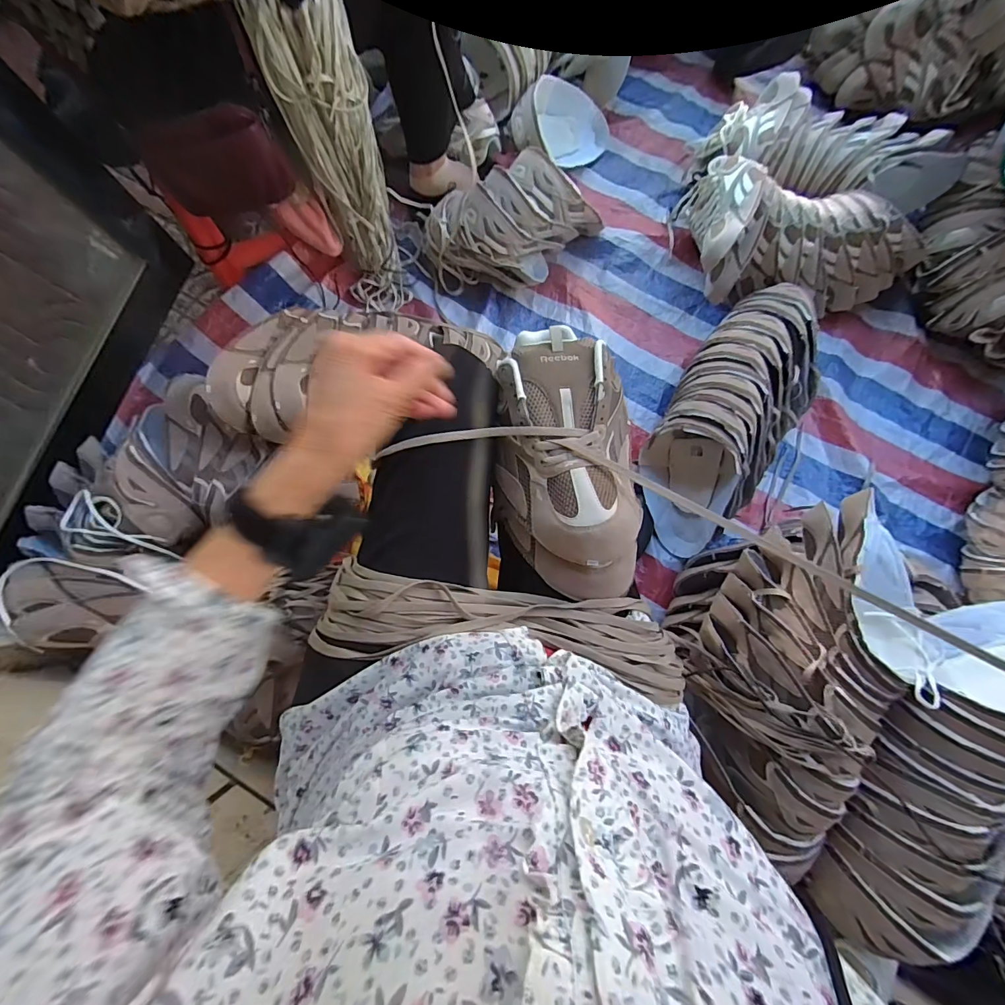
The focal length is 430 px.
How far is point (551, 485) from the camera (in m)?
0.386
